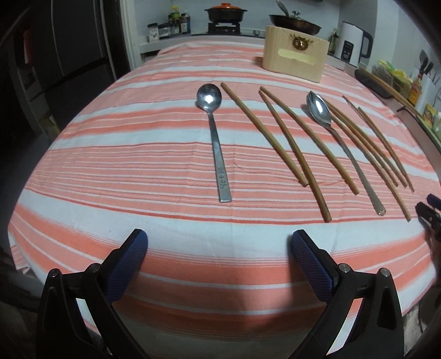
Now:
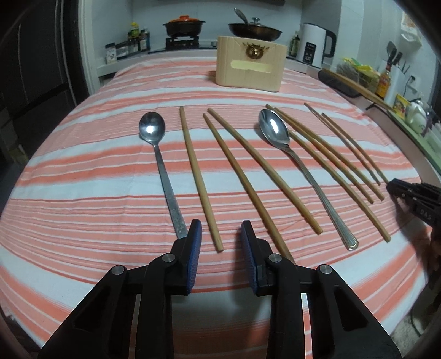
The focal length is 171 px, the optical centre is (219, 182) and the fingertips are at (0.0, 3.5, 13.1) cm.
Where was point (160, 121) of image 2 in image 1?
[217, 92]
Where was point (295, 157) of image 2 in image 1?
[337, 135]
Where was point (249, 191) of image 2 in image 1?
[297, 151]
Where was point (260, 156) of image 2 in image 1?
[309, 127]
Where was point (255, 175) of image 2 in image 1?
[303, 141]
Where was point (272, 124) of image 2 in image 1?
[317, 106]
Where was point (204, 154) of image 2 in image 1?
[261, 119]
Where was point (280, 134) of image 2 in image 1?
[323, 115]
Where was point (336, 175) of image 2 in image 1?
[370, 156]
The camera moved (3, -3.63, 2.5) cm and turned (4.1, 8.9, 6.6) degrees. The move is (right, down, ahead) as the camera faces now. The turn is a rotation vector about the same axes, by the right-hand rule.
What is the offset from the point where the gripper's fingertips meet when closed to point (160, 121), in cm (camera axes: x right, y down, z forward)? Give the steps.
In image 1: (217, 92)
Lens distortion: too large to triangulate
Depth ≈ 19.6 cm
Right of the camera ≈ -7.4 cm
Down from the camera ≈ -7.7 cm
Offset = (right, down, depth) - fingertips = (-7.4, -7.7, 19.6) - (0.0, 3.5, 13.1) = (-7.4, -11.2, 6.5) cm
If I closed now, would that point be between the fingertips? no
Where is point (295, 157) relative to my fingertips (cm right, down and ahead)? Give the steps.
In image 1: (337, 135)
Lens distortion: too large to triangulate
Depth ≈ 18.3 cm
Right of the camera ≈ 9.0 cm
Down from the camera ≈ -2.9 cm
Offset = (right, down, depth) - fingertips = (9.0, -2.9, 18.3) - (0.0, 3.5, 13.1) = (9.0, -6.4, 5.2) cm
If I closed now, would that point be between the fingertips? no
